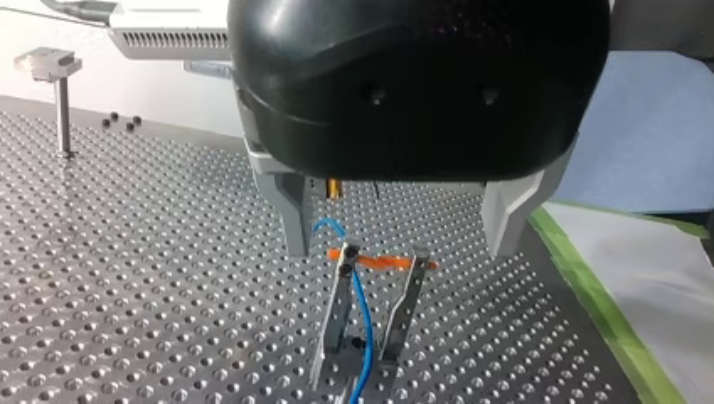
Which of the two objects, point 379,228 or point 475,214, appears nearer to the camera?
point 379,228

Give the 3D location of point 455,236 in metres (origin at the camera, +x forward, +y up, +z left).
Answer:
(0.583, -0.021, -0.106)

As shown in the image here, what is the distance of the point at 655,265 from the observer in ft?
2.105

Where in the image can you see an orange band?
[383, 261]

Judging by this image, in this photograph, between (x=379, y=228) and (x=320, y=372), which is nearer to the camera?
(x=320, y=372)

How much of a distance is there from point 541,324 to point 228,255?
0.939ft

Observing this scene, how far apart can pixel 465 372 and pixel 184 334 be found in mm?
204

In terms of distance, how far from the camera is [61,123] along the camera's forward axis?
21.61 inches

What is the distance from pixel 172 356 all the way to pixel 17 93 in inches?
22.58

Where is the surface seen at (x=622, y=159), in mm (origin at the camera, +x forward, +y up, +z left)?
(848, 97, -428)

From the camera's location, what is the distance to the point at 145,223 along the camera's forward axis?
47.5cm

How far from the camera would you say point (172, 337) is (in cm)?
34.9

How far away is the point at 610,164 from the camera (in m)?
0.840

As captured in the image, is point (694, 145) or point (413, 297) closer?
point (413, 297)

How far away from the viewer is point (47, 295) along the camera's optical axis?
1.184 ft

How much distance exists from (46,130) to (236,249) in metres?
0.324

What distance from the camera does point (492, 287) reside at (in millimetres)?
499

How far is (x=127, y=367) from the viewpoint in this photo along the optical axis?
31.9cm
